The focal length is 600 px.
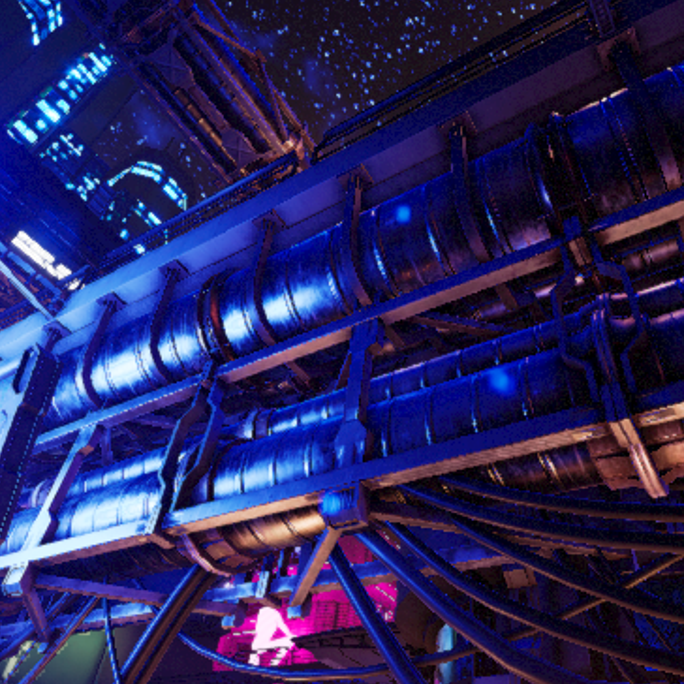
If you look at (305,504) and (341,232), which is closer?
(305,504)

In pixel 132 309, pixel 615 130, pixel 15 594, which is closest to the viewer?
pixel 615 130

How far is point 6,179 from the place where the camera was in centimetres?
4685

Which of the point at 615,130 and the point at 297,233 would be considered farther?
the point at 297,233

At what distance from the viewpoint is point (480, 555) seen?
6477 mm

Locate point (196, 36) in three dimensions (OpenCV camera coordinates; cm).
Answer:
(-368, -783, 1555)

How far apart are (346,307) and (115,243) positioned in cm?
4860

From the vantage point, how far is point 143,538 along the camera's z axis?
22.9 feet

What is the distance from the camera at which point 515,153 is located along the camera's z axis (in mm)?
6609

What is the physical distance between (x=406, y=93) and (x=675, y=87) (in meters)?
4.25

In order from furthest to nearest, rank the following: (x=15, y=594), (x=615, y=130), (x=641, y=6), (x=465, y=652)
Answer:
1. (x=15, y=594)
2. (x=641, y=6)
3. (x=615, y=130)
4. (x=465, y=652)

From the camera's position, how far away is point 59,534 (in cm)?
853

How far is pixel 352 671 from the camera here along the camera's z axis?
19.4ft

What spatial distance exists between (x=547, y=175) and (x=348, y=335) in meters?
2.88

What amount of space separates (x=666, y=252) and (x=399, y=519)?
4.87 metres

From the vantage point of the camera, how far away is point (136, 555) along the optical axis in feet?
25.8

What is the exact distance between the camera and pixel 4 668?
2308cm

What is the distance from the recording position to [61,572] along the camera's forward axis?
28.2 feet

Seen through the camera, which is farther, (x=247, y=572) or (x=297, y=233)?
(x=297, y=233)

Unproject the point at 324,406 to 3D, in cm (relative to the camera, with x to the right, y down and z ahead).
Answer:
(-21, 86, 810)

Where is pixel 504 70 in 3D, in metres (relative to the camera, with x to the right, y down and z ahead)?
(2.03, -3.37, 7.33)

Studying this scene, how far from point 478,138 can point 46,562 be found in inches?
304

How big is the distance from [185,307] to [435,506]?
504 centimetres
